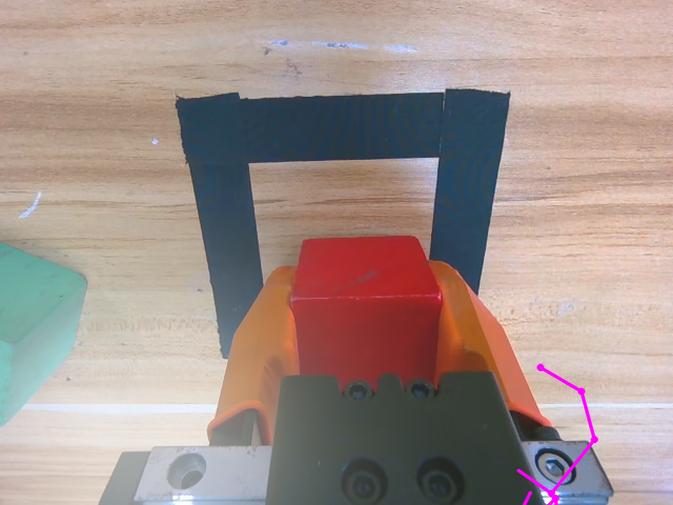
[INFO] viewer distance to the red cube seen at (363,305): 11.2cm.
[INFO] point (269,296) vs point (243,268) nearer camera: Point (269,296).
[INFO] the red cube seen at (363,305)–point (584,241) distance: 9.1cm.
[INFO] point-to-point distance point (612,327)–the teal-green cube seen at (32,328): 21.0cm.
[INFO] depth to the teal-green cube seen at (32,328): 13.0cm.
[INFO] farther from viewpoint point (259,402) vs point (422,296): Point (422,296).
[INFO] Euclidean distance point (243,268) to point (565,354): 13.6cm.
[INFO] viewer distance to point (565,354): 17.1cm.
